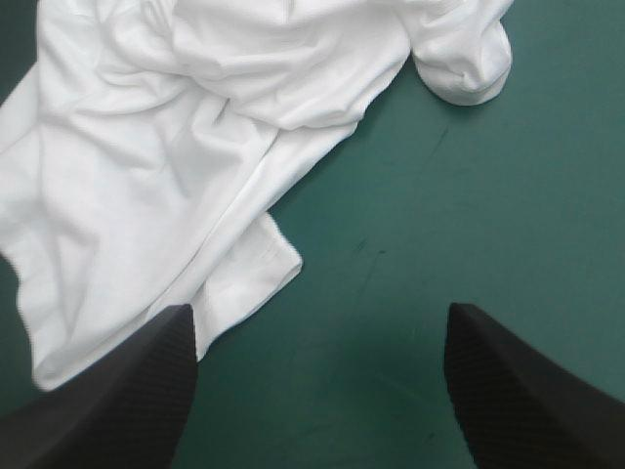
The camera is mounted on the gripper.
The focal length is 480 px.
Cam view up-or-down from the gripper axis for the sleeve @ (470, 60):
up
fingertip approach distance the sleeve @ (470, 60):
7.7 inches
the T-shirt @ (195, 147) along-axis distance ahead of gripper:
8.1 inches
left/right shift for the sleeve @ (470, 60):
3.6 inches to the right
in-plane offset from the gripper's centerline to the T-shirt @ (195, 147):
3.1 inches to the left, 0.1 inches up
